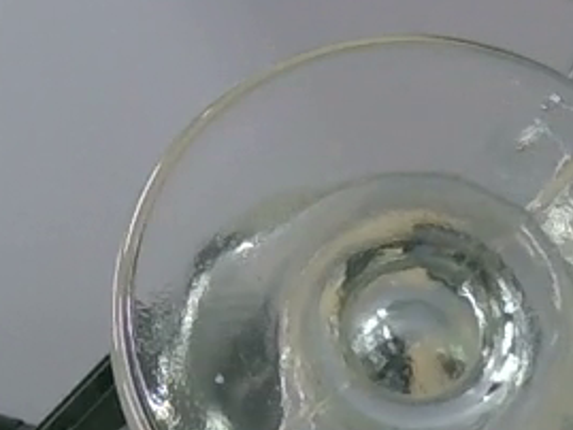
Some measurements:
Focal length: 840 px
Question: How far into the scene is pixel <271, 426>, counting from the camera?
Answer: ~9.1 cm

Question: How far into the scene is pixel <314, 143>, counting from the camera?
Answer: ~10.3 cm

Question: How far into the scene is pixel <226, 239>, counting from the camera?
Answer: ~9.9 cm

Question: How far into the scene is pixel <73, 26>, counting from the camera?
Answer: ~68.5 cm

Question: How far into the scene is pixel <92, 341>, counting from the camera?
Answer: ~78.7 cm

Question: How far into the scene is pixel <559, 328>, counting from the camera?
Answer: ~9.5 cm

